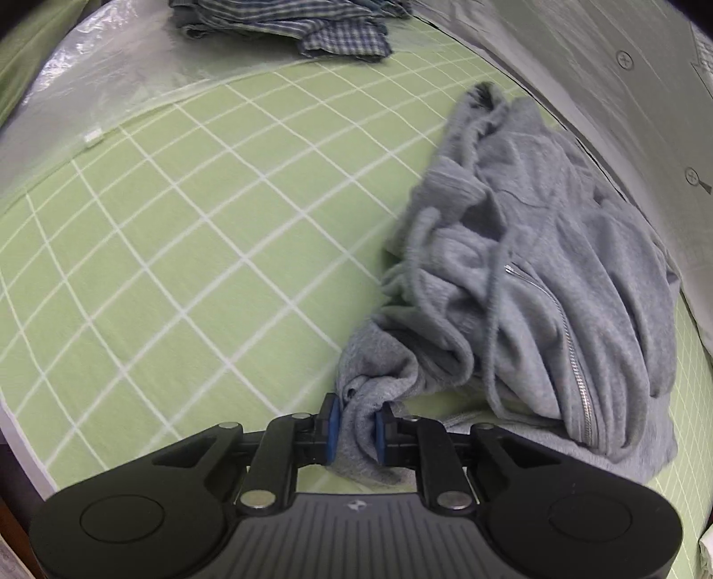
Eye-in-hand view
Which one is closer up, pixel <480, 92> or pixel <573, 99>? Answer in a sentence.
=> When pixel <480, 92> and pixel <573, 99> are compared by distance to the camera, the closer is pixel <480, 92>.
Find the crumpled grey zip hoodie and give the pixel.
=> <556, 285>
what is distance of pixel <467, 231> to the camera
Answer in a sentence.
=> From the viewpoint of this photo, pixel <467, 231> is 6.7in away.
